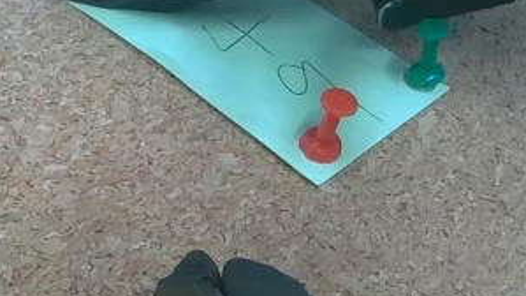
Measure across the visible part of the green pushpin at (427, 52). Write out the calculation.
Real span ≈ 1.5 cm
Endpoints: (423, 90), (431, 20)
Span in pixels = √((431 - 423)² + (90 - 20)²) = 70 px
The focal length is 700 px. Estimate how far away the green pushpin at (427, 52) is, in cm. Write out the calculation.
Depth = focal length × real span / span in pixels = 700 × 1.5 / 70 = 15.0 cm
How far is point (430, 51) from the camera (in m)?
0.146
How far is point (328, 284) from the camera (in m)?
0.113
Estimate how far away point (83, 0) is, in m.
0.151
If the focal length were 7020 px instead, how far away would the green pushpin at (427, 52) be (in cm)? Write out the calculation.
Depth = focal length × real span / span in pixels = 7020 × 1.5 / 70 = 150.4 cm
